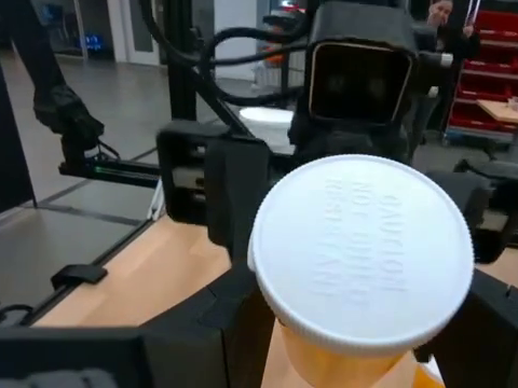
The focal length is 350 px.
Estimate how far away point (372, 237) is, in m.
0.067
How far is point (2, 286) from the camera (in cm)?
159.4
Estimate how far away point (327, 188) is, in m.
0.073
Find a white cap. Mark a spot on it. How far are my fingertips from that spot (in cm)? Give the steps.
Where the fingertips would meet: pixel (342, 255), depth ≈ 10.9 cm
White cap: pixel (362, 253), depth ≈ 6.6 cm
Ahead = object depth - fingertip depth = 6.6 - 10.9 = -4.3 cm
Right of the fingertips ≈ 0.0 cm
Down from the fingertips ≈ -0.8 cm
Total distance = √(ahead² + right² + down²) = √((-4.3)² + 0.0² + (-0.8)²) = 4.4 cm
